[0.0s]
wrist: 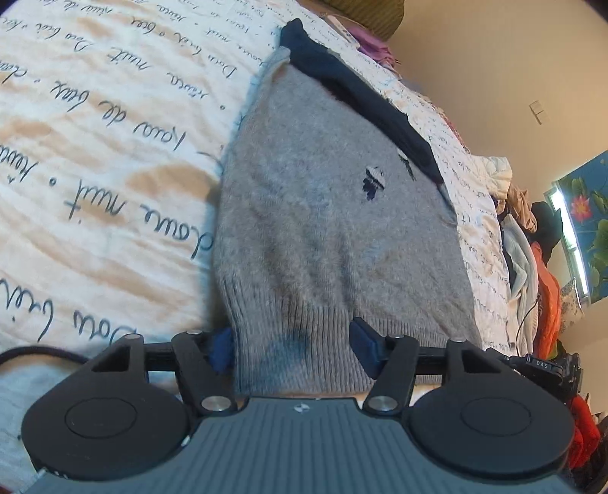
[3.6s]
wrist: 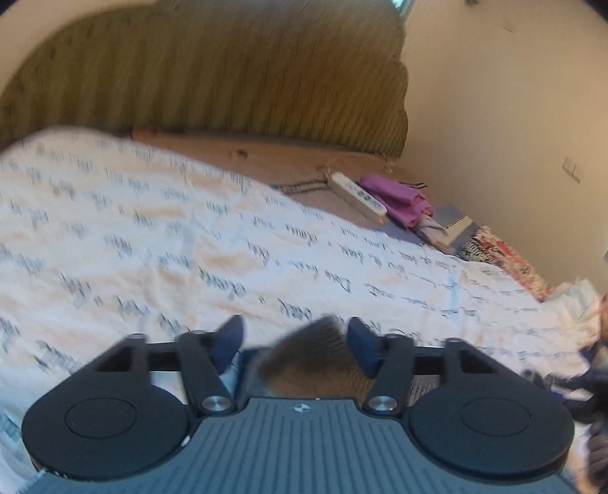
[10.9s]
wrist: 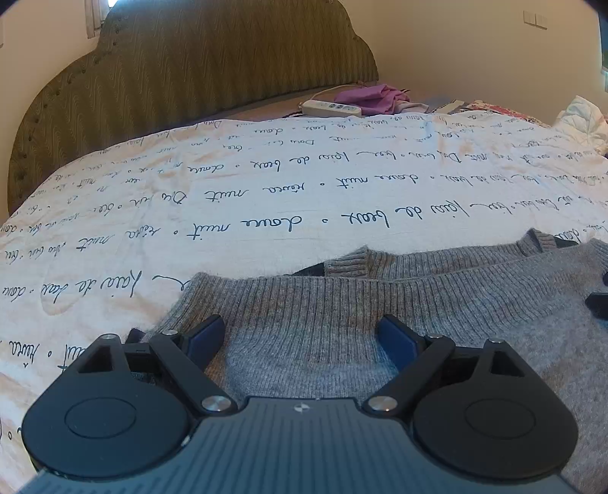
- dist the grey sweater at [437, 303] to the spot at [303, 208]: 141mm.
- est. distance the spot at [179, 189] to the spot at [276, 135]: 188mm.
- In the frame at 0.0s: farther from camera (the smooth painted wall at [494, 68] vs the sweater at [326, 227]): The smooth painted wall.
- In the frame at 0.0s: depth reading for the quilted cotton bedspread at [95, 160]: 124mm.
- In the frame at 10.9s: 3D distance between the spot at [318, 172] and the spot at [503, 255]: 204mm.
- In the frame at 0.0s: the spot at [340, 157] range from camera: 291mm.
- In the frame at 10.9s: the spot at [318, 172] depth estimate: 299mm.
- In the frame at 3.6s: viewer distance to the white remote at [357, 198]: 683mm.
